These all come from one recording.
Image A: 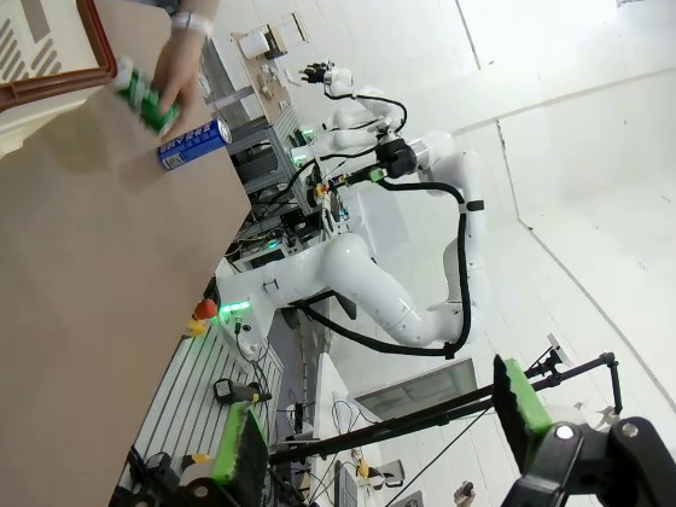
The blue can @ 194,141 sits 74 centimeters from the camera.
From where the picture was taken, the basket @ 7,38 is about 27 centimeters away.
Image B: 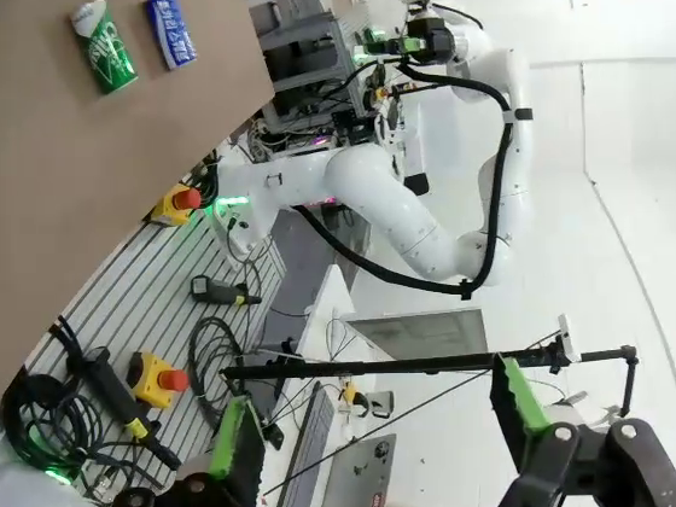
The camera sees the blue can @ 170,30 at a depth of 60 centimeters.
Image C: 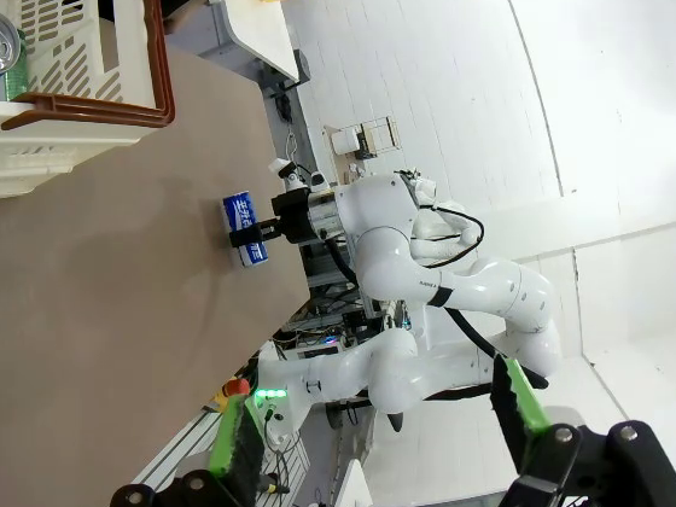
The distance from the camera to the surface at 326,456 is 336 centimeters.
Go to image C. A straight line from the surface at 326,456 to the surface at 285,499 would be 259 centimeters long.
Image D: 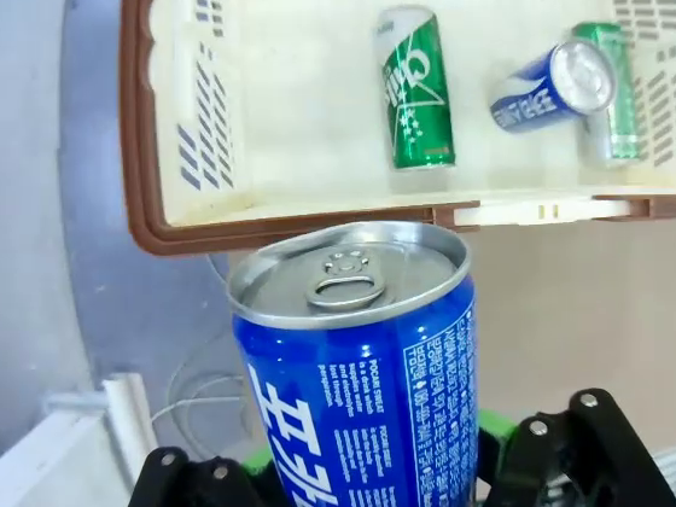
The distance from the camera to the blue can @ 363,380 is 8 centimeters.
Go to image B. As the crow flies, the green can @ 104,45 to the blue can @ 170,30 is 17 centimeters.
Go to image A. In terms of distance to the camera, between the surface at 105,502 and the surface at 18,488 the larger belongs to the surface at 105,502.
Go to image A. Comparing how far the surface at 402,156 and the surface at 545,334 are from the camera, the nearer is the surface at 402,156.
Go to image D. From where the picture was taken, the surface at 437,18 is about 35 centimeters away.
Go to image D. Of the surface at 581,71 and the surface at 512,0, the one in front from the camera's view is the surface at 581,71.
